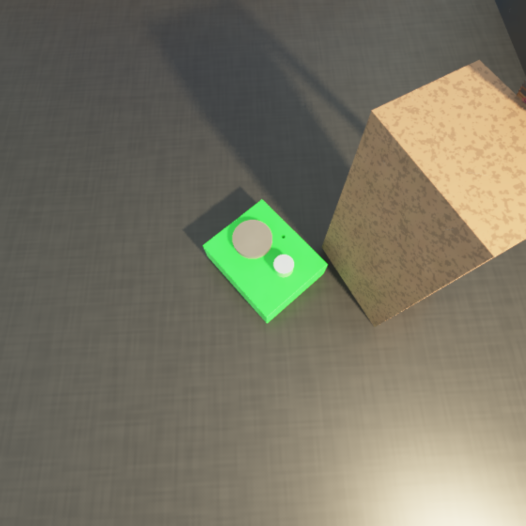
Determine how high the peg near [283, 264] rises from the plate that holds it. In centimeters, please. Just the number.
1.2
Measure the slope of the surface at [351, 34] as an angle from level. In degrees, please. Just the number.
0
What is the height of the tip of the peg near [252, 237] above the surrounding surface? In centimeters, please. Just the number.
0.7
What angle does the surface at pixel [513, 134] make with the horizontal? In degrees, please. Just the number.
0
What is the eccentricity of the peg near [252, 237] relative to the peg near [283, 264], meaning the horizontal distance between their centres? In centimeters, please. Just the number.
4.5
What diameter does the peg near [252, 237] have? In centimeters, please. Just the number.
4.2
